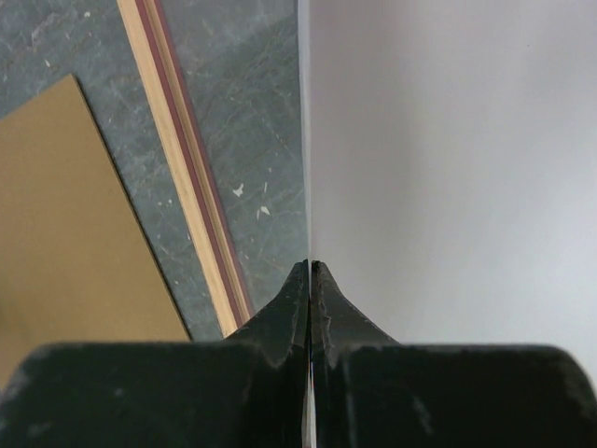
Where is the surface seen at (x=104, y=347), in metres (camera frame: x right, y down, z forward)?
(-0.016, 0.010, 0.034)

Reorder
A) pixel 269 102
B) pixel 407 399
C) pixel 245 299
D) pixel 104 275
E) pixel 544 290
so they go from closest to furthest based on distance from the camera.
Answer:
pixel 407 399 < pixel 544 290 < pixel 269 102 < pixel 245 299 < pixel 104 275

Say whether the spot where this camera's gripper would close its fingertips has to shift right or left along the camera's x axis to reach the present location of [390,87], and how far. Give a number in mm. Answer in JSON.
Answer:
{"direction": "right", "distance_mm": 50}

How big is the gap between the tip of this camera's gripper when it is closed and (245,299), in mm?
189

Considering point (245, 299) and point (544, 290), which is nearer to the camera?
point (544, 290)

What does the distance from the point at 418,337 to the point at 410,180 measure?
10.7 centimetres

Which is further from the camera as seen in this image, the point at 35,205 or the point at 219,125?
the point at 35,205

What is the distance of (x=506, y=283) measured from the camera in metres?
0.242

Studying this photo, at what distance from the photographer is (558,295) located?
234 millimetres

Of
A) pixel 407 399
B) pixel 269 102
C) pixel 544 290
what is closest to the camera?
pixel 407 399

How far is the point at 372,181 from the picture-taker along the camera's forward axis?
0.838 ft

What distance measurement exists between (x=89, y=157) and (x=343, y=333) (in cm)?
33.2

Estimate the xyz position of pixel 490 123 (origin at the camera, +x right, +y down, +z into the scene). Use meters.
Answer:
(0.109, -0.057, 0.223)

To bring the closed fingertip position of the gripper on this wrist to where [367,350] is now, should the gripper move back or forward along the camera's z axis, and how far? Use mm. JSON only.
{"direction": "back", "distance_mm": 116}

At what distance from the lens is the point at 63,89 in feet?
1.099

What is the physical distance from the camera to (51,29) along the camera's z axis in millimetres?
329

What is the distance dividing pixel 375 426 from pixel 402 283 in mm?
245

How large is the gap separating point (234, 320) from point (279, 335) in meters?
0.243

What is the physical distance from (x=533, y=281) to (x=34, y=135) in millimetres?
409

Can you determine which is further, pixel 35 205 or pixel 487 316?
pixel 35 205

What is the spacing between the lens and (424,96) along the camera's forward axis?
0.231m

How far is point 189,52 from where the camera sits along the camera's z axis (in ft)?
0.950

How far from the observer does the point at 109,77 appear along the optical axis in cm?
32.0

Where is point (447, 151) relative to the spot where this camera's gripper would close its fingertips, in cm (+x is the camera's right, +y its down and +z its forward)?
(8.4, -6.0, 8.6)

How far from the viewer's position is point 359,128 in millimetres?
250

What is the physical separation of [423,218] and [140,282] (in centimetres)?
25.3

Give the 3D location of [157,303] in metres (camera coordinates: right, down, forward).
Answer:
(-0.126, 0.071, 0.364)
